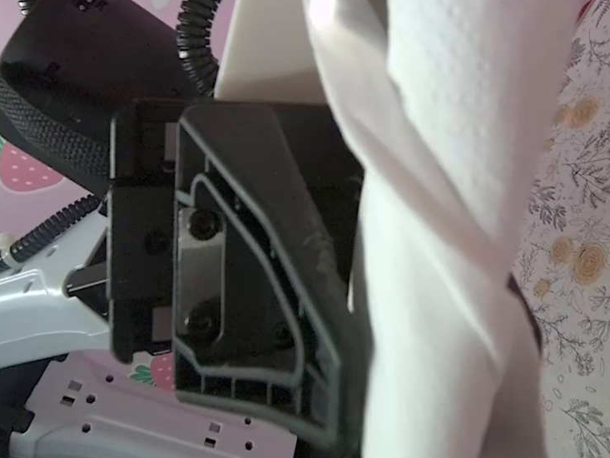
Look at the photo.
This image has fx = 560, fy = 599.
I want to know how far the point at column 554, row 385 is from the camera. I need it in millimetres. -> 465
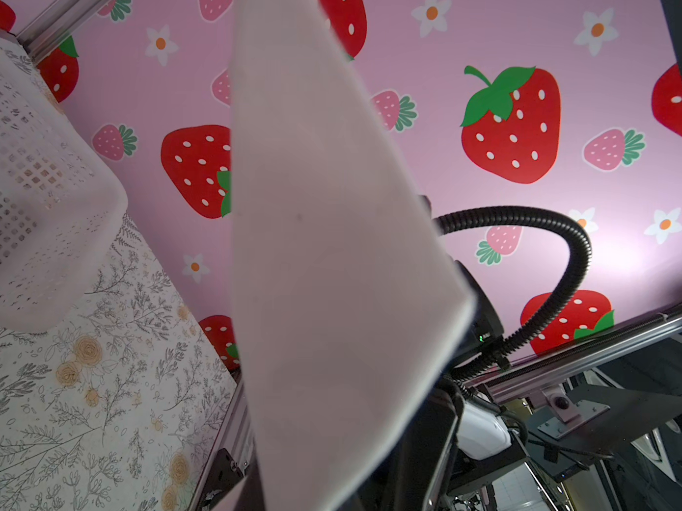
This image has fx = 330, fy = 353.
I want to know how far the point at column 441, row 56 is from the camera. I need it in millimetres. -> 590
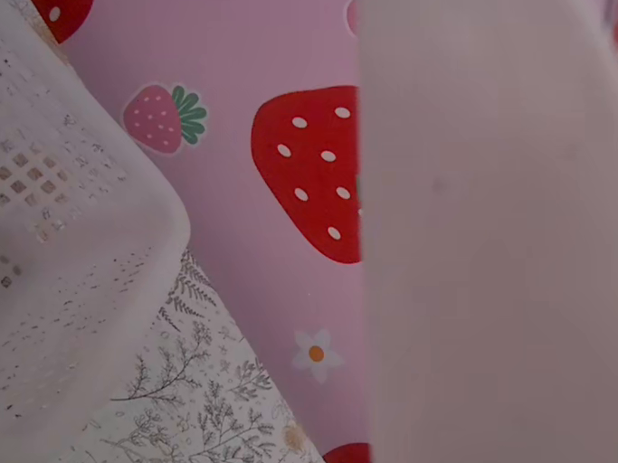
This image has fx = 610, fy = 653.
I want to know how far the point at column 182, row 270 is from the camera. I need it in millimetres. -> 662
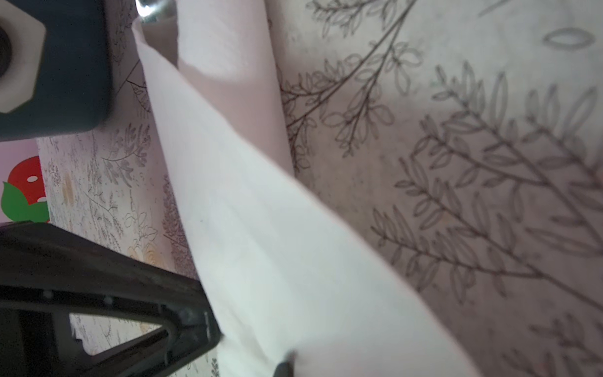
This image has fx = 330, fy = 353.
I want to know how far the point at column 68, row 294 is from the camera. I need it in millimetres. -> 94
